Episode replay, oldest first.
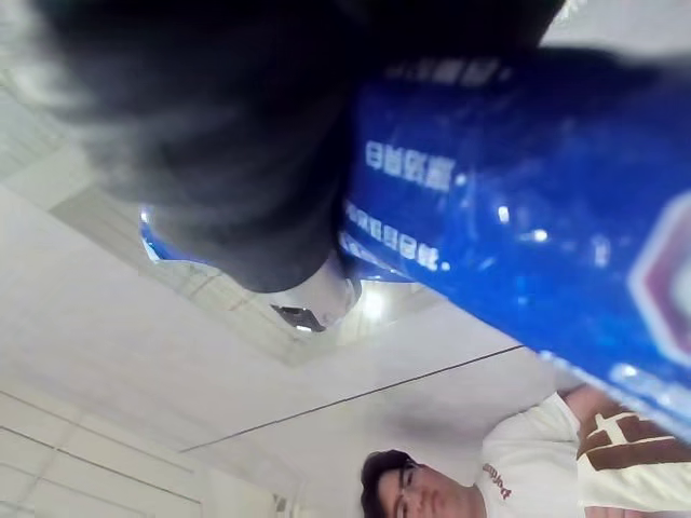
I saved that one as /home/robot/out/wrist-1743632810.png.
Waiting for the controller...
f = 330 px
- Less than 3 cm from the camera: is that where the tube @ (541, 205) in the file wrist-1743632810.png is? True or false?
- false
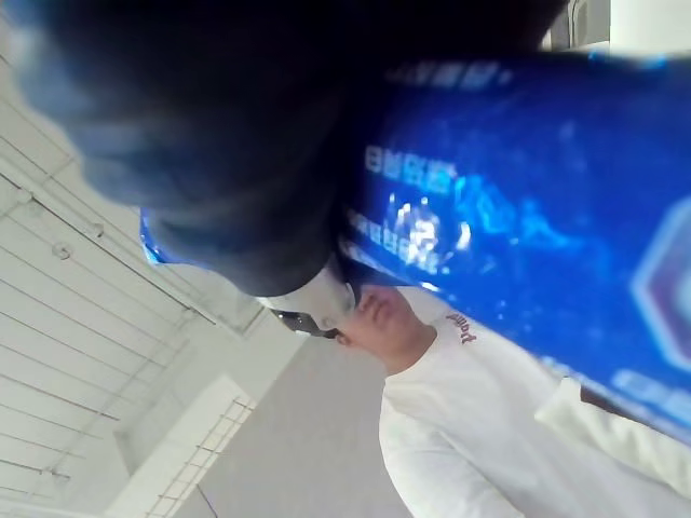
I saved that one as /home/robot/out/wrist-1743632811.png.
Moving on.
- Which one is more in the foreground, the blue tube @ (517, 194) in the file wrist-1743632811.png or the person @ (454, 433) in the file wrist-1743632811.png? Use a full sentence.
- Of the two, the blue tube @ (517, 194) in the file wrist-1743632811.png and the person @ (454, 433) in the file wrist-1743632811.png, the one nearest the camera is the blue tube.
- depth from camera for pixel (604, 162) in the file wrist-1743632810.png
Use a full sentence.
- Relative to the camera, pixel (604, 162) in the file wrist-1743632810.png sits at a depth of 4.5 cm.
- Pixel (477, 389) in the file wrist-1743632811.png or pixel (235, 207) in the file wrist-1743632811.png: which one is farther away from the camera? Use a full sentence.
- Of pixel (477, 389) in the file wrist-1743632811.png and pixel (235, 207) in the file wrist-1743632811.png, the more remote from the camera is pixel (477, 389) in the file wrist-1743632811.png.
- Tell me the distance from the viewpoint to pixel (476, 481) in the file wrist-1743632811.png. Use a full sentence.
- Seen from the camera, pixel (476, 481) in the file wrist-1743632811.png lies at a depth of 50.5 cm.
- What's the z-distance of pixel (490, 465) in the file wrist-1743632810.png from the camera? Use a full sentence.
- The photo places pixel (490, 465) in the file wrist-1743632810.png at a depth of 73.7 cm.
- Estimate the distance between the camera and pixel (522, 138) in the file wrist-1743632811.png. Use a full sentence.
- The distance from the camera to pixel (522, 138) in the file wrist-1743632811.png comes out to 5.0 cm.
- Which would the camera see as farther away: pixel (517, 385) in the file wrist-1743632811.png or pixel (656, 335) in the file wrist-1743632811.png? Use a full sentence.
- Comparing how far pixel (517, 385) in the file wrist-1743632811.png and pixel (656, 335) in the file wrist-1743632811.png are from the camera, the farther is pixel (517, 385) in the file wrist-1743632811.png.
